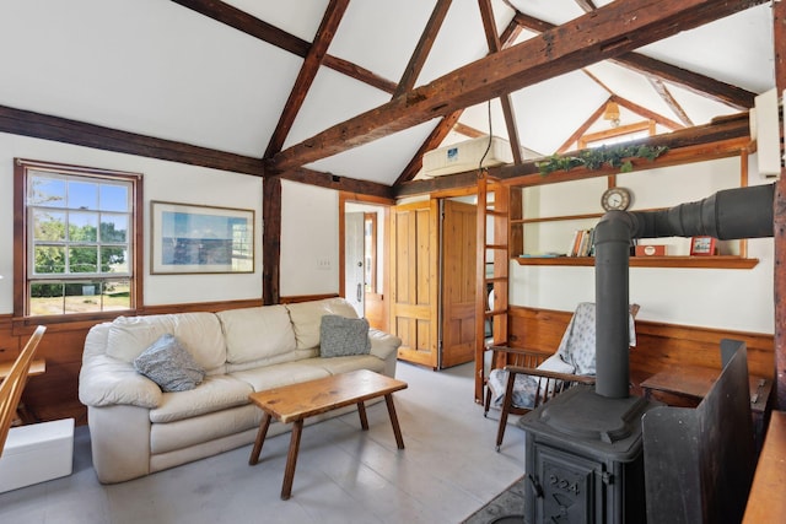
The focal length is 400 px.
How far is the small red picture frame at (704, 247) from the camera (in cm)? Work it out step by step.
Edges: (690, 246), (716, 246)
Physical size ≈ 18.9 cm
Size in the image = 716 - 690 = 26 px
Distance = focal length * physical size / size in the image = 400 * 18.9 / 26 = 290.8 cm
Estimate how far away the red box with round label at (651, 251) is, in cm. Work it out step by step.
Edges: (635, 250), (666, 250)
Physical size ≈ 24.9 cm
Size in the image = 666 - 635 = 31 px
Distance = focal length * physical size / size in the image = 400 * 24.9 / 31 = 321.3 cm
